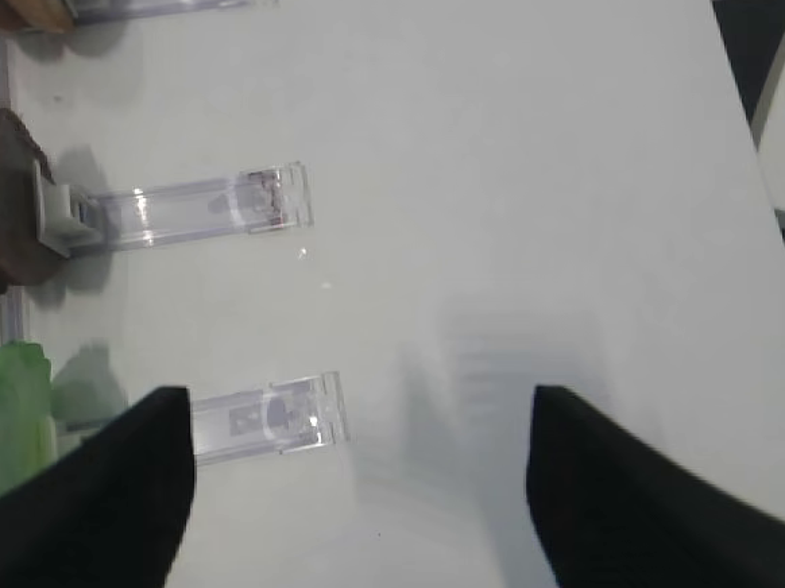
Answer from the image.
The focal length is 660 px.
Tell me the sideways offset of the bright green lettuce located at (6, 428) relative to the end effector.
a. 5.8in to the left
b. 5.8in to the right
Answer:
a
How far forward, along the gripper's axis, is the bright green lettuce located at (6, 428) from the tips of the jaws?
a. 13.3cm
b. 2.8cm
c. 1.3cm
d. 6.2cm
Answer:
a
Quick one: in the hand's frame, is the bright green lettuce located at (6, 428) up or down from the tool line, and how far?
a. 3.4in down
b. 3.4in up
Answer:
a
